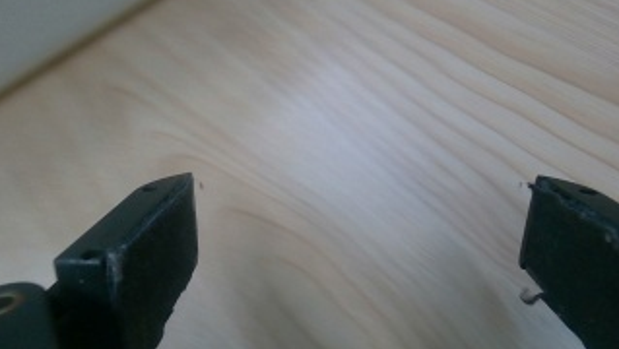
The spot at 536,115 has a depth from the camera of 0.140 m.
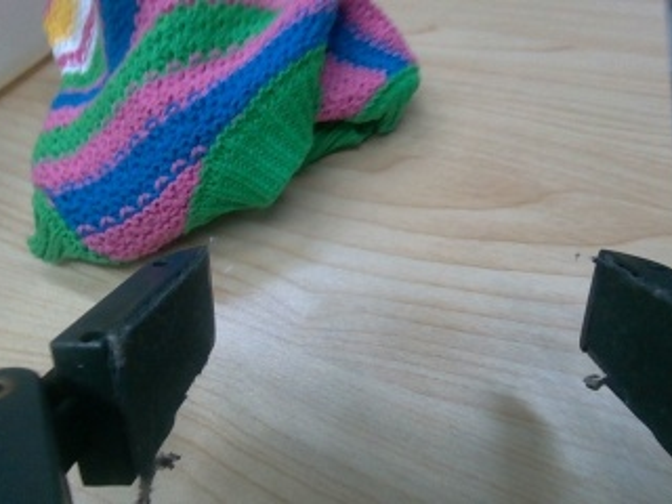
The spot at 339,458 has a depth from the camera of 0.112 m.
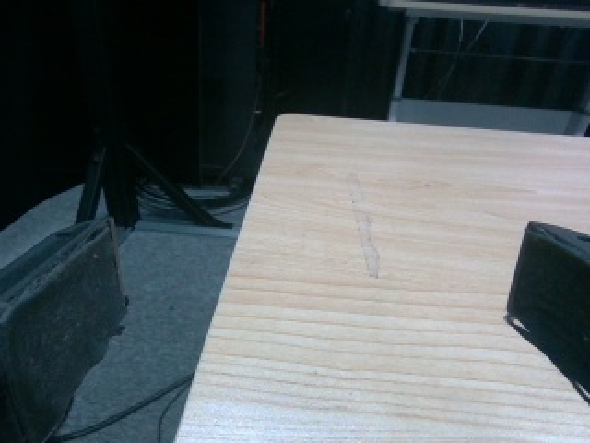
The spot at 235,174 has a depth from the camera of 1.543 m.
